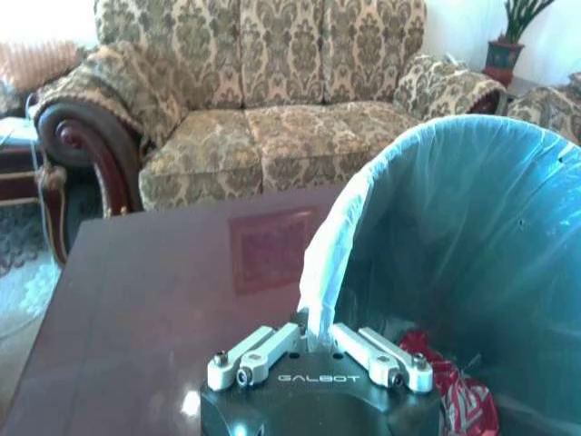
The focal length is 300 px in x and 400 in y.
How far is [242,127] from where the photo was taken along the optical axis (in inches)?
60.88

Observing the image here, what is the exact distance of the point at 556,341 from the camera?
0.249 meters

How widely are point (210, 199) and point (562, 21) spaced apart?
3.184m

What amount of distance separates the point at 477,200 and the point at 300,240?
595 mm

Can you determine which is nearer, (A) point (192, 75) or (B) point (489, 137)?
(B) point (489, 137)

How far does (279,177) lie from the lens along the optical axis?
4.536 ft

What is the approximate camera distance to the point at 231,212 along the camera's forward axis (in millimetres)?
943

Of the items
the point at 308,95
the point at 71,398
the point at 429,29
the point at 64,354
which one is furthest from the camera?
the point at 429,29

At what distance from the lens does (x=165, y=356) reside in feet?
1.834

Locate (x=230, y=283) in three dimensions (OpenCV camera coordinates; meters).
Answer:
(-0.154, 0.113, 0.709)

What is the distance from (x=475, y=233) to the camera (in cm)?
28.5

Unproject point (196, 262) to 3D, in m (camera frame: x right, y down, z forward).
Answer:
(-0.252, 0.079, 0.760)

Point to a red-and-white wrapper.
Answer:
[458,395]

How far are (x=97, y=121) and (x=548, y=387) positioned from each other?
4.502ft

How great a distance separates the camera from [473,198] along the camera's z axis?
0.893ft

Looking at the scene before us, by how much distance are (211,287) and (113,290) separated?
0.223m

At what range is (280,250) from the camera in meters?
0.810

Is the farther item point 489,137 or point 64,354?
point 64,354
